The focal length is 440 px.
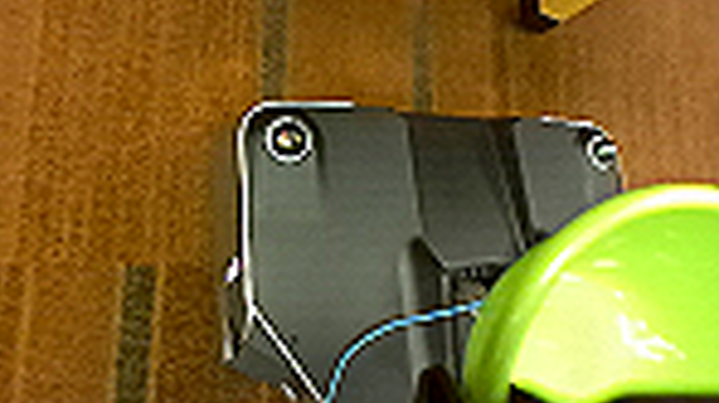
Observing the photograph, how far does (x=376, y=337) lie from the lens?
508 mm

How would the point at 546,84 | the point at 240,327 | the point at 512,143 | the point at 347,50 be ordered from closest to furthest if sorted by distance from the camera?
the point at 240,327 → the point at 512,143 → the point at 347,50 → the point at 546,84

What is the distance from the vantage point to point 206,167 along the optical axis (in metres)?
0.78

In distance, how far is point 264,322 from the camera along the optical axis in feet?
1.54

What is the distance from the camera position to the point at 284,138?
520 millimetres

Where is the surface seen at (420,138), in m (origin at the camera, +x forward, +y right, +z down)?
(0.631, 0.088, -0.091)

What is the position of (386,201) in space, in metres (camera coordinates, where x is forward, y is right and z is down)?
(0.558, 0.034, 0.000)

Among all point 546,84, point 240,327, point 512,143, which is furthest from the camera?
point 546,84

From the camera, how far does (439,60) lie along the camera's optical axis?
0.99 m

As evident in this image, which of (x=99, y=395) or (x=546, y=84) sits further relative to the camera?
(x=546, y=84)

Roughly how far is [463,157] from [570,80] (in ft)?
2.29

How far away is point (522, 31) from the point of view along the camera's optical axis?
3.606 feet

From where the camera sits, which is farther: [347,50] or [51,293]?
[347,50]

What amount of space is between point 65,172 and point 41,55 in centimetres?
19.2

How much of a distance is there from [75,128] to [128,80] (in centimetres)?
11.5

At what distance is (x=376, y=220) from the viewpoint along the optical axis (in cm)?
55.1

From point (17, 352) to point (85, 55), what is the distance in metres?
0.47

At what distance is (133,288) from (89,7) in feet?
1.56

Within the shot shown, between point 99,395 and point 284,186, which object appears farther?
point 99,395

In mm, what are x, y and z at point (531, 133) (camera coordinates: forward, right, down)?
(687, 274, -108)

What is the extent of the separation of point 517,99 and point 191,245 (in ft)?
2.66

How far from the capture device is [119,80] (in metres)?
0.75

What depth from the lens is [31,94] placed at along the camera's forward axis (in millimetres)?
711
